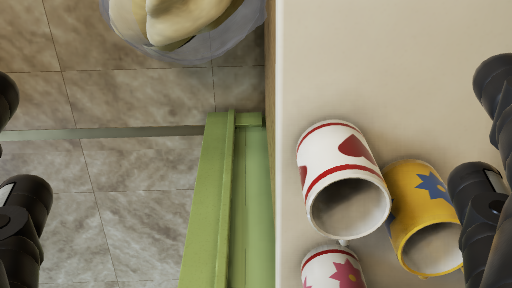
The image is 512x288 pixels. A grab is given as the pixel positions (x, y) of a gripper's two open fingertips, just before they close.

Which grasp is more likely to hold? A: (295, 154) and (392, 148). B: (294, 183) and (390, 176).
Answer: B

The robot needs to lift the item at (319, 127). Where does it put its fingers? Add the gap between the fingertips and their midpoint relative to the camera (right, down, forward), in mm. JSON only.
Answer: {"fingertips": [[294, 200], [391, 172]], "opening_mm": 90, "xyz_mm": [78, 39, 392]}

